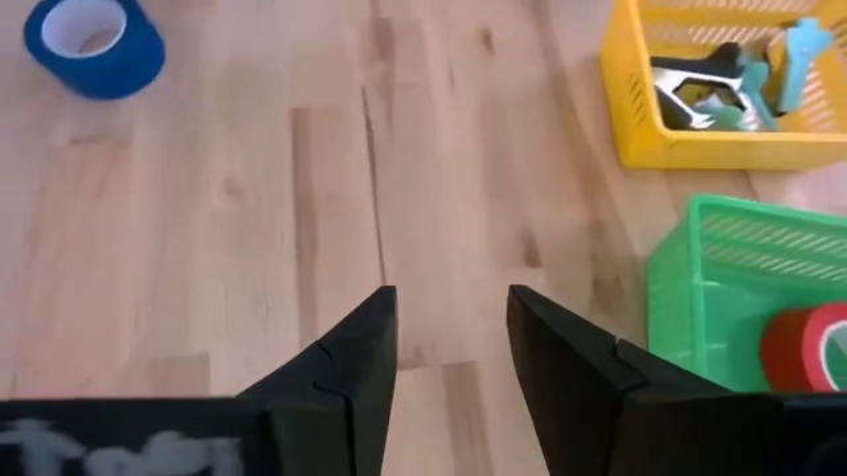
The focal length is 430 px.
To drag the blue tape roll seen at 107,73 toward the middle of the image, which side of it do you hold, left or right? right
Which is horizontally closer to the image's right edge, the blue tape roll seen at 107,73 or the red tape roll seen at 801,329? the red tape roll
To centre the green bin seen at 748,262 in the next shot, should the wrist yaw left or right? right
